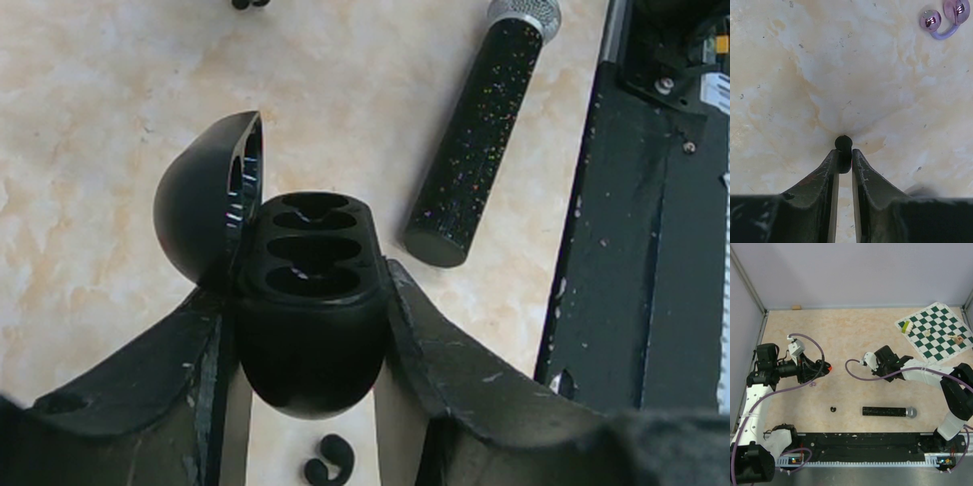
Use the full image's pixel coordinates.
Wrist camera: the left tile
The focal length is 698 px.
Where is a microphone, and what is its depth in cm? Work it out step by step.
Pixel: (474, 140)
Opposite edges: (453, 113), (510, 135)
Size in pixels = √((510 − 453)² + (135 − 113)²) = 61 px
Physical size ≈ 3.8 cm
Depth = focal length × physical size / size in pixels = 698 × 3.8 / 61 = 43.5 cm
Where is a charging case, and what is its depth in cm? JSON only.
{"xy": [312, 364], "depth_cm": 10.0}
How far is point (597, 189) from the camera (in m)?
0.483
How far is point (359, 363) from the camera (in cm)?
10.3
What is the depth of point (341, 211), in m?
0.133
